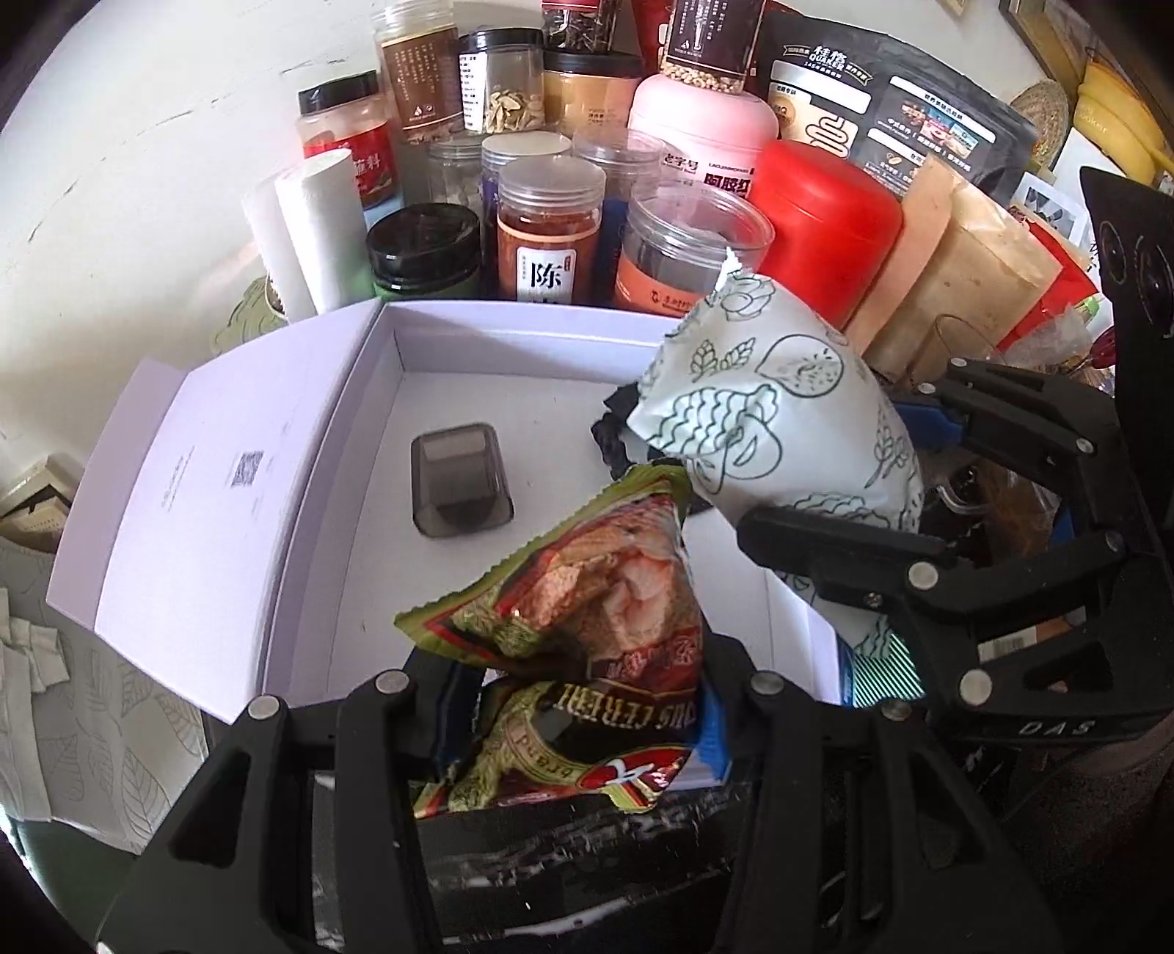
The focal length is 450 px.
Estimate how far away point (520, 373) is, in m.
0.278
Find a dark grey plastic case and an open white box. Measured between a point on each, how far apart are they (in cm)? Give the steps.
Dark grey plastic case: at (459, 481), depth ≈ 20.2 cm
Open white box: at (353, 558), depth ≈ 21.0 cm
Offset in the image plane ≈ 7.4 cm
Depth offset = 21.0 - 20.2 = 0.8 cm
Total distance = √(offset in the image plane² + depth offset²) = √(7.4² + 0.8²) = 7.4 cm
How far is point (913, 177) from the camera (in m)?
0.206
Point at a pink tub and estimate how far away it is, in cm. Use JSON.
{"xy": [698, 133], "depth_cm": 22.4}
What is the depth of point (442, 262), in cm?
23.6
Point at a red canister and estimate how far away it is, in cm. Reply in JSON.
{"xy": [822, 221], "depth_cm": 20.4}
